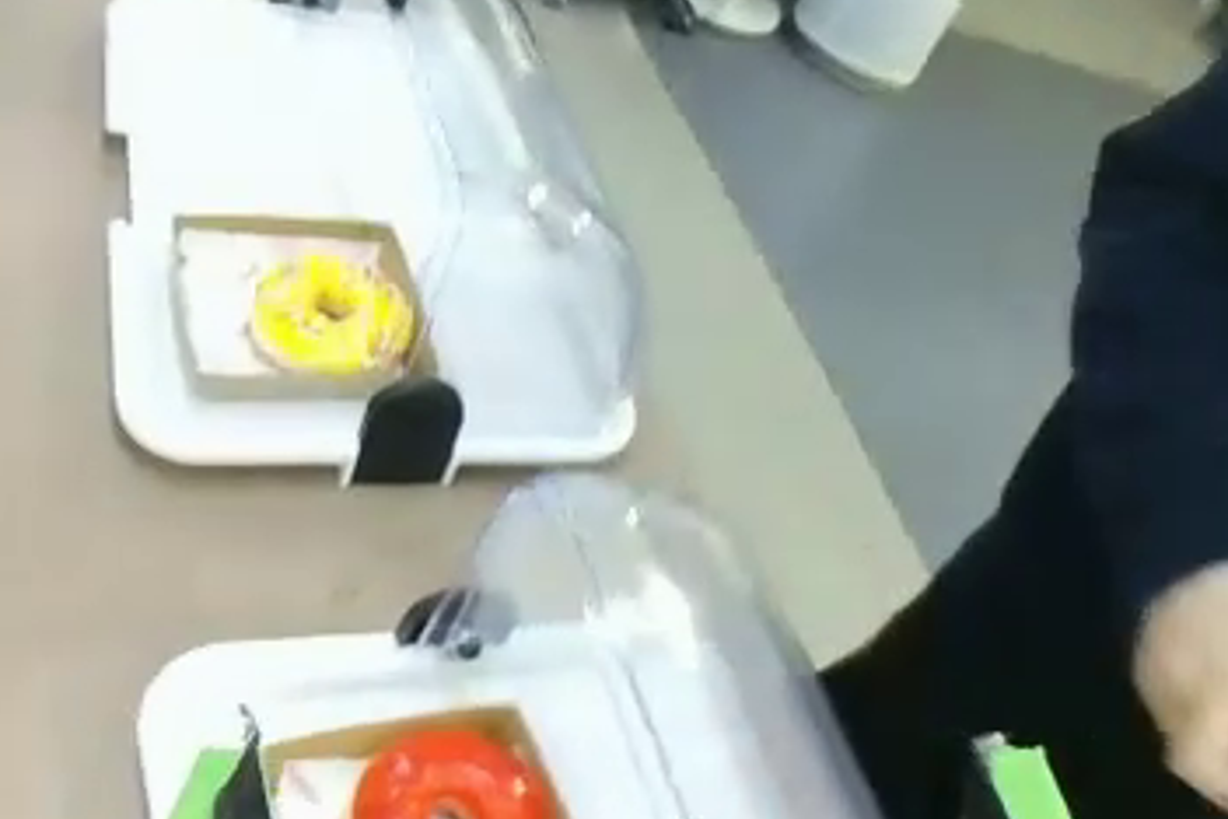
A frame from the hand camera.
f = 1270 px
**Measure the width of the yellow donut at pixel (330, 316) from the image.**
Probably around 9.3 cm.

